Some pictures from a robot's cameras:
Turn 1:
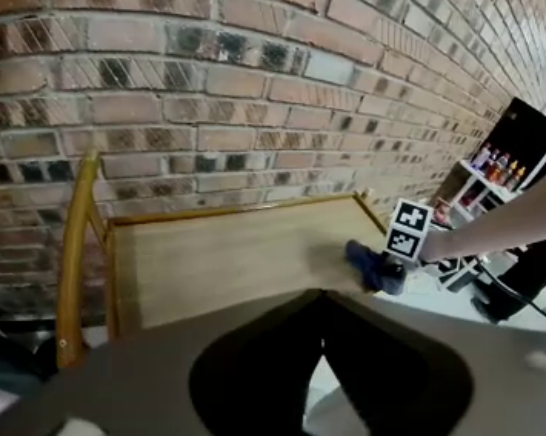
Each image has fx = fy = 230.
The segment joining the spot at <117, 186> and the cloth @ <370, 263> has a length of 567 millimeters.
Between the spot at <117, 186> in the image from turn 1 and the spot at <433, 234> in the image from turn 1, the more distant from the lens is the spot at <117, 186> in the image from turn 1.
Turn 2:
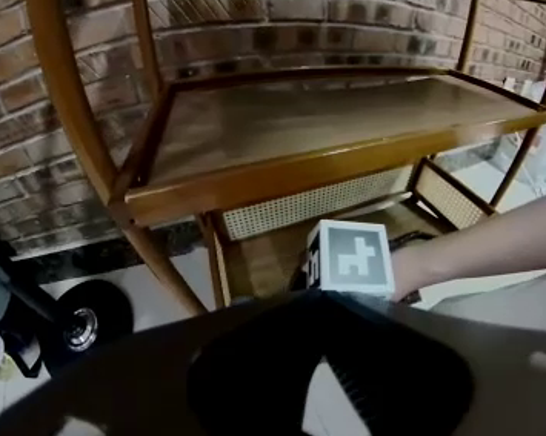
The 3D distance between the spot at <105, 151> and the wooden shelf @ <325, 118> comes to 206 millimeters.
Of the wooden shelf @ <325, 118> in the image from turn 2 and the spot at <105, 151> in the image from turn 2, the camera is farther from the wooden shelf @ <325, 118> in the image from turn 2.
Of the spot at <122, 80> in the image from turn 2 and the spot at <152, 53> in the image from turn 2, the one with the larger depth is the spot at <122, 80> in the image from turn 2.
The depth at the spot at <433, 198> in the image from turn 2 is 615 millimeters.
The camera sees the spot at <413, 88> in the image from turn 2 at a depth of 342 millimeters.
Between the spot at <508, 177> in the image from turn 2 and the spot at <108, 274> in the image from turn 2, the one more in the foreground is the spot at <508, 177> in the image from turn 2.
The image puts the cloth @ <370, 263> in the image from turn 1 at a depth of 497 millimeters.
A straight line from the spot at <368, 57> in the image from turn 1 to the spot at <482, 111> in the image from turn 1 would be 869 millimeters long.
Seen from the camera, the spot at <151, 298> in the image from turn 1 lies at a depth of 376 millimeters.
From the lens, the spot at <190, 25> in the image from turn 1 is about 272 millimeters away.
